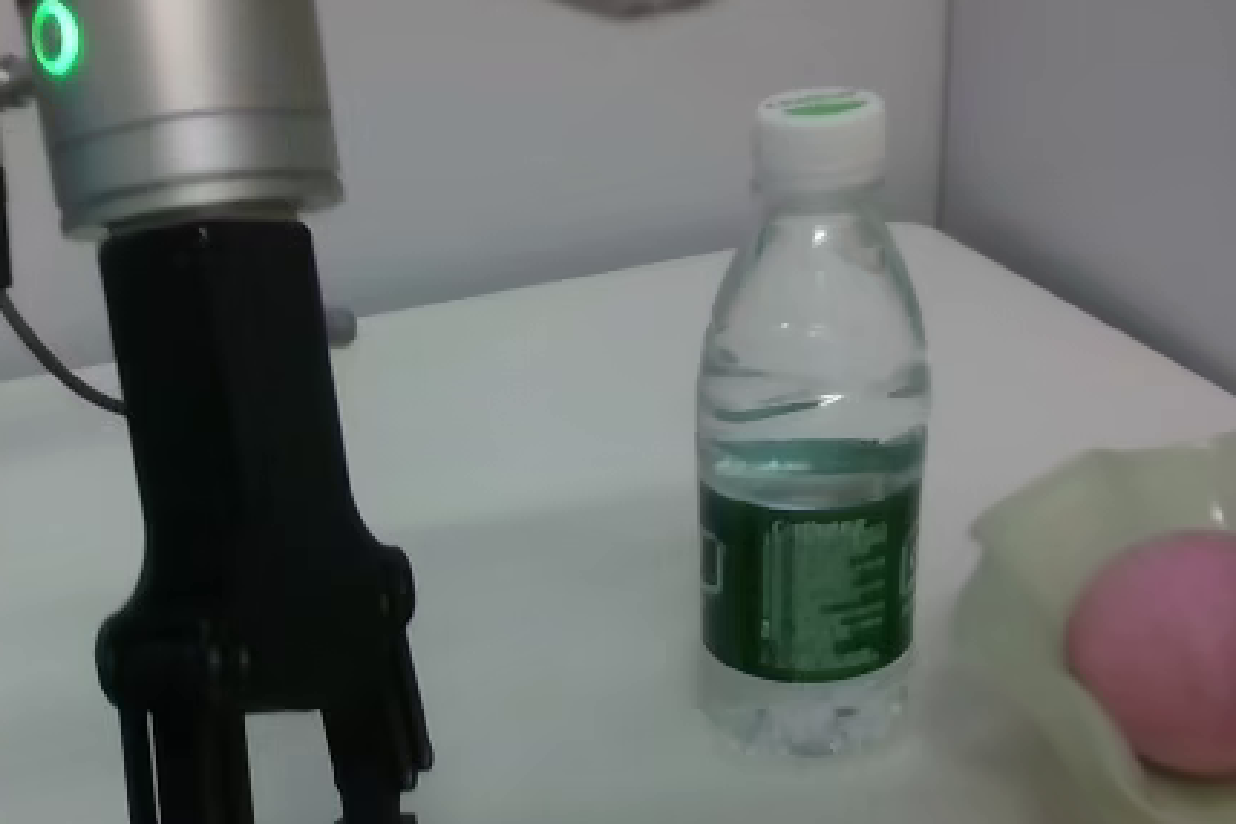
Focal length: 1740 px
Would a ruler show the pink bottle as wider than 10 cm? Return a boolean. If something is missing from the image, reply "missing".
missing

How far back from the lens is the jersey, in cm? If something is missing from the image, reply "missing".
missing

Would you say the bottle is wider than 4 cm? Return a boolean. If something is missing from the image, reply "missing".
true

